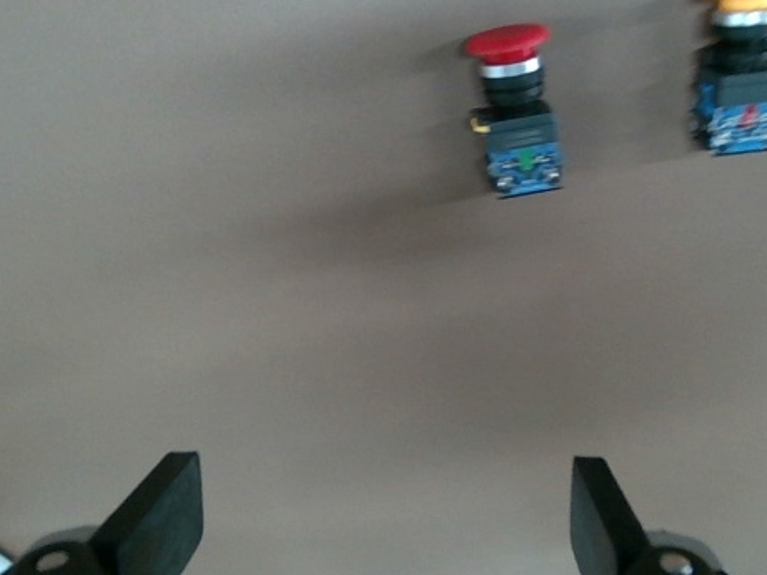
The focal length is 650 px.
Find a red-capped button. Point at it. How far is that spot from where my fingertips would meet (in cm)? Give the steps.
Where the fingertips would meet: at (392, 474), depth ≈ 16.4 cm
Red-capped button: at (514, 42), depth ≈ 28.8 cm
Forward = object depth − fingertip depth = 28.8 − 16.4 = 12.4 cm
Right of the fingertips ≈ 4.6 cm
Down from the fingertips ≈ -14.8 cm
Distance = √(forward² + right² + down²) = √(12.4² + 4.6² + (-14.8)²) = 19.8 cm
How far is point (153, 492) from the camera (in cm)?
12.9
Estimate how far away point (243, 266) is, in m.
0.361
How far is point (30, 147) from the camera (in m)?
0.330
